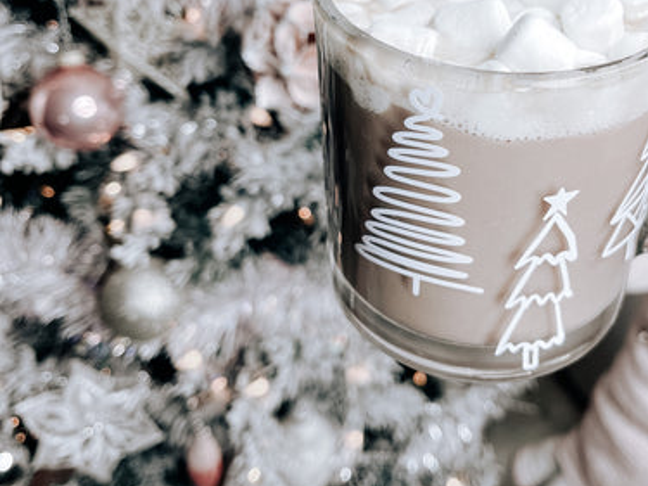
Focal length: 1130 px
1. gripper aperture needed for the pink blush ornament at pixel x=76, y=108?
About 2.3 inches.
